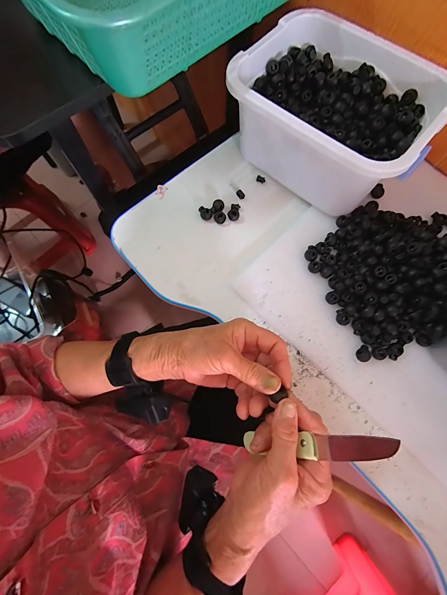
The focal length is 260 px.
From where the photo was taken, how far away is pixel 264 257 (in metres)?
0.383

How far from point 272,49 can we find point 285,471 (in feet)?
1.648

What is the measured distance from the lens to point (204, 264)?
390mm

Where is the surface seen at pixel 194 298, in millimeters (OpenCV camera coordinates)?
(-41, 2, 371)

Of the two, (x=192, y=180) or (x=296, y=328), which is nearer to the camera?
(x=296, y=328)

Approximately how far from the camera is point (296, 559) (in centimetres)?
87.9

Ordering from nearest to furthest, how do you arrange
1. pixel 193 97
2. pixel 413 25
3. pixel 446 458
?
1. pixel 446 458
2. pixel 413 25
3. pixel 193 97

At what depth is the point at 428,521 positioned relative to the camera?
12.32 inches

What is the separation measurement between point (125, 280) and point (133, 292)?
0.058 metres

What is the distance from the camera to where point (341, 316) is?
351 mm

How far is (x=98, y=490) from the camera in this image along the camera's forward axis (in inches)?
10.27

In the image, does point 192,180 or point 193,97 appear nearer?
point 192,180

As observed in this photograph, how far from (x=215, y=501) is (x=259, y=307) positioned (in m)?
0.231

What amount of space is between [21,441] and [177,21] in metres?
0.439

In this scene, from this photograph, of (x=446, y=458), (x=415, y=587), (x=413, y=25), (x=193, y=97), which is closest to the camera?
(x=446, y=458)

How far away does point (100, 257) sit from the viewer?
42.67 inches

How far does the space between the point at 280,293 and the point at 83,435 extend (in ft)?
0.957

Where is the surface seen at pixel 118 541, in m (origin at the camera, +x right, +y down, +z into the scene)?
(-0.100, 0.233, 0.252)

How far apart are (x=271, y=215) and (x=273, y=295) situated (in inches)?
5.13

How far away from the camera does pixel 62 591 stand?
20.4cm

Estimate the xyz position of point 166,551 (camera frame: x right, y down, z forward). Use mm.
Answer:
(-67, 298, 309)

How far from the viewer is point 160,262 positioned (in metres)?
0.388

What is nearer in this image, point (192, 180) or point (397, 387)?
point (397, 387)
